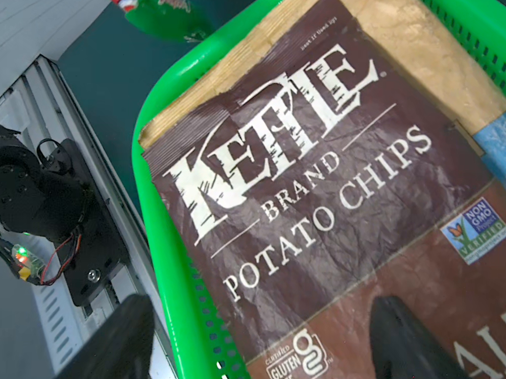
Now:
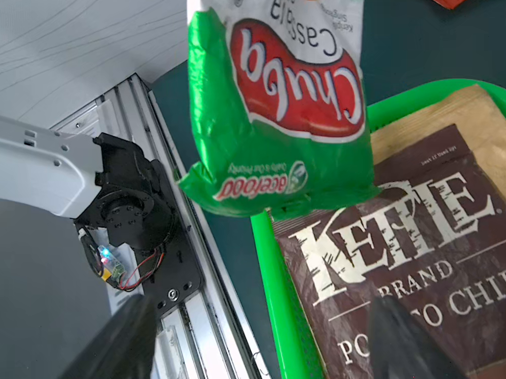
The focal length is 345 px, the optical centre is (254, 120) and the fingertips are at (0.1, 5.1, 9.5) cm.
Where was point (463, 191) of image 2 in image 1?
[342, 64]
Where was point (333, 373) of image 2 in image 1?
[225, 317]
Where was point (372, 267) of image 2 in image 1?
[254, 183]
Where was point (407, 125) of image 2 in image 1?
[285, 10]
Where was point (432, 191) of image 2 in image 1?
[309, 75]
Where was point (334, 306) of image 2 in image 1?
[216, 240]
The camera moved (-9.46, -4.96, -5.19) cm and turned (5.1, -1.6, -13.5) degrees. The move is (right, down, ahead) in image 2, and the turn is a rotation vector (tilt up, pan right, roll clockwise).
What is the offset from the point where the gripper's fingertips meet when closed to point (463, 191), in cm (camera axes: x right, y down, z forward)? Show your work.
Match in image 1: (342, 64)
Lens distortion: small
Corrected for the turn = (342, 64) rotated by (-5.1, 1.6, 13.5) degrees = (359, 118)
Disparity in x = 359 - 463 = -104 px
Pixels from centre = 359 - 254 = 105 px
Depth = (focal length * move right - pixels from centre * move ahead) / disparity = (345 * (-9.46) - 105 * (-5.19)) / (-104) = (-3263.7 - (-544.95)) / (-104) = -2718.75 / (-104) = 26.1 cm
Right of the camera ≈ 15.8 cm
Down from the camera ≈ 5.1 cm
Offset = (right, down, depth) - fingertips = (15.8, 5.1, 26.1) - (0.1, 5.1, 9.5) = (15.7, 0.0, 16.6) cm
Between the fingers? no
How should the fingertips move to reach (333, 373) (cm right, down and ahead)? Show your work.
Match in image 1: (225, 317)
Lens distortion: small
Corrected for the turn = (225, 317) rotated by (-5.1, 1.6, 13.5) degrees = (182, 347)
Disparity in x = 182 - 333 = -151 px
Pixels from centre = 182 - 254 = -72 px
Depth = (focal length * move right - pixels from centre * move ahead) / disparity = (345 * (-9.46) - (-72) * (-5.19)) / (-151) = (-3263.7 - 373.68) / (-151) = -3637.38 / (-151) = 24.1 cm
Right of the camera ≈ 5.5 cm
Down from the camera ≈ 16.6 cm
Offset = (right, down, depth) - fingertips = (5.5, 16.6, 24.1) - (0.1, 5.1, 9.5) = (5.4, 11.5, 14.6) cm
Between the fingers? no
